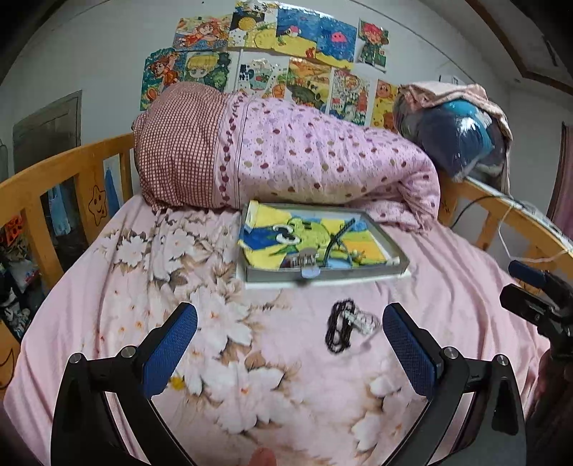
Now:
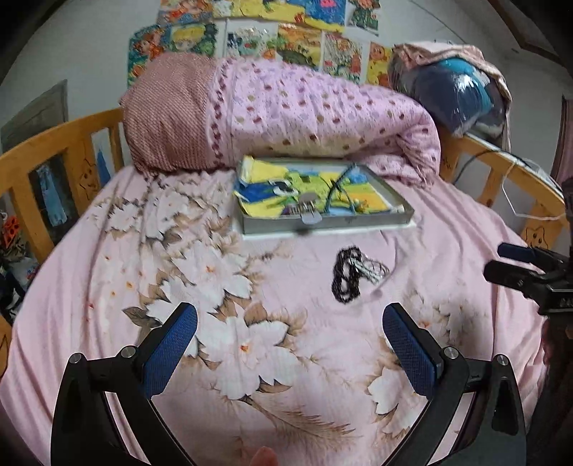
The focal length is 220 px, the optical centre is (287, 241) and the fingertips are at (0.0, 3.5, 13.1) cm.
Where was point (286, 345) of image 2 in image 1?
[281, 390]
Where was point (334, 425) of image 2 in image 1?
[319, 459]
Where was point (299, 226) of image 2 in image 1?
[299, 277]
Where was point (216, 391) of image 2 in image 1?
[218, 425]
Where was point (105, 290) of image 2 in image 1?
[114, 325]
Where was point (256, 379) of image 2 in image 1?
[254, 417]
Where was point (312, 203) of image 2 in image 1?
[312, 257]
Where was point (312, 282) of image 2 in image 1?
[307, 334]
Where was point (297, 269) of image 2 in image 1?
[295, 320]
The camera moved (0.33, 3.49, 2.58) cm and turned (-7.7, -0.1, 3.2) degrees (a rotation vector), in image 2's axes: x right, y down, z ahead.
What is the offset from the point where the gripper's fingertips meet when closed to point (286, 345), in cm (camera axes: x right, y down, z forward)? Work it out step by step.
In image 1: (281, 390)
Lens distortion: too large to triangulate
Estimated depth ≈ 20.1 cm
Right of the camera ≈ -0.1 cm
Down from the camera ≈ 10.3 cm
From the fingertips = (right, down, depth) - fingertips = (-0.1, 10.3, 20.1) - (0.0, 3.5, 13.1) = (-0.1, 6.8, 7.0) cm
Would the fingertips close on that exact spot? no
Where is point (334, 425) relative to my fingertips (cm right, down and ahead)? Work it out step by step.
In image 1: (319, 459)
Lens distortion: too large to triangulate
Estimated depth ≈ 13.6 cm
Right of the camera ≈ 4.0 cm
Down from the camera ≈ 15.7 cm
From the fingertips = (right, down, depth) - fingertips = (4.0, 15.7, 13.6) - (0.0, 3.5, 13.1) = (4.0, 12.2, 0.5) cm
Would the fingertips close on that exact spot? no
